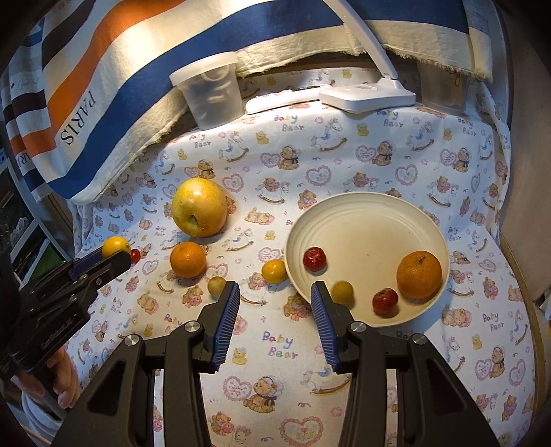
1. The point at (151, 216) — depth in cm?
Roughly 39.1 centimeters from the viewpoint.
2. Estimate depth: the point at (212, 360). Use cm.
About 6.4 centimeters.
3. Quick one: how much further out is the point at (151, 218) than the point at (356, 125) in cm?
Approximately 16.6 centimeters.
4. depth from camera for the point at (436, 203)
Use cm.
24.4 centimeters or so.
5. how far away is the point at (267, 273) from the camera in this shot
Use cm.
Approximately 22.6 centimeters.
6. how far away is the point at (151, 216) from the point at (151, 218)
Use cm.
Around 0.6 centimeters, point to point.
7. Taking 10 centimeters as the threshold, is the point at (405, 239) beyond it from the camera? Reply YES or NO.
YES
